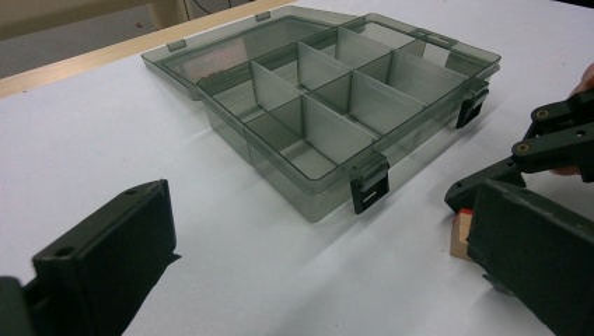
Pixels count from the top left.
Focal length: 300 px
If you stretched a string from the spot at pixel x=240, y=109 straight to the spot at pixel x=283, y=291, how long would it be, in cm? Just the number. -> 15.7
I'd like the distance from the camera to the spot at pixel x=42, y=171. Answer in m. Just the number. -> 0.220
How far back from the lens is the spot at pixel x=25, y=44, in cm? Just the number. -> 190.3
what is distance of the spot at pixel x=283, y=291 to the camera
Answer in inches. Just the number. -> 6.2
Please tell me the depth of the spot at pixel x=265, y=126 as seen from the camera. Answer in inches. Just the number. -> 7.8
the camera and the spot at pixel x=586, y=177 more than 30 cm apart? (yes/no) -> no
